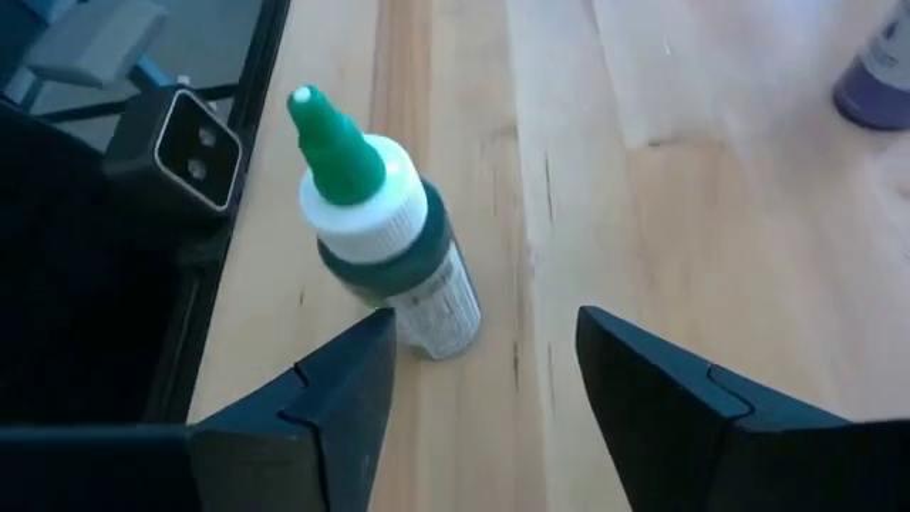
> Give an estimate of the overall length of the green cap seen at (343, 158).
25mm
> Hey, how wide's the green cap seen at (343, 158)?
12mm
